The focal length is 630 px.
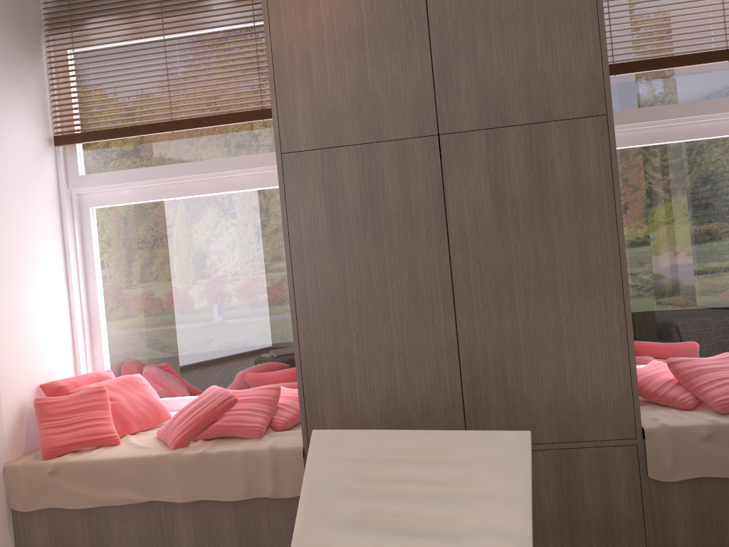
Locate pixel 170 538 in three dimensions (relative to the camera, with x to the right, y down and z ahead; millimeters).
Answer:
(-868, 1184, 2825)

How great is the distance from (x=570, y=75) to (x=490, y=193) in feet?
1.88

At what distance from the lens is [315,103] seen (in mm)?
2708

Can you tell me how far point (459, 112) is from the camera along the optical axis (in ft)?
8.62

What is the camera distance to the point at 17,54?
3.27 metres

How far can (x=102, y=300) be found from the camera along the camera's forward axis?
362 cm

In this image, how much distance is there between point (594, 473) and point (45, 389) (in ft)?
8.63

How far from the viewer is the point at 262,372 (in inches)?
138

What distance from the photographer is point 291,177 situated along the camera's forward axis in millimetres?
2726

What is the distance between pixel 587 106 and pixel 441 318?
1050 millimetres

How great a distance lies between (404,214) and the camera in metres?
2.67

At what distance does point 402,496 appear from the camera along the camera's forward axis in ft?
6.15

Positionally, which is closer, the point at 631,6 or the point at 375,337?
the point at 375,337

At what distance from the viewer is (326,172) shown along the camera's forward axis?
271 cm

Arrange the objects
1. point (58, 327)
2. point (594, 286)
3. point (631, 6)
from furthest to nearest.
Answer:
point (58, 327)
point (631, 6)
point (594, 286)

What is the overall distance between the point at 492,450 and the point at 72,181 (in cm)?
284

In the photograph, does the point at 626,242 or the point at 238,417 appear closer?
the point at 238,417

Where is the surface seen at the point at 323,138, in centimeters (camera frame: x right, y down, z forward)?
(-18, -58, 271)

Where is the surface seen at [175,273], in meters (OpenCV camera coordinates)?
(-1.07, 0.00, 3.56)

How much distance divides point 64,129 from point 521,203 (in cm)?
257

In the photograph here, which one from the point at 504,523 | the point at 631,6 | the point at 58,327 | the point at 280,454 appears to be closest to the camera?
the point at 504,523

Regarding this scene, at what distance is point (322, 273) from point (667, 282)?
179cm

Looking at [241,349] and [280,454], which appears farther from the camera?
[241,349]
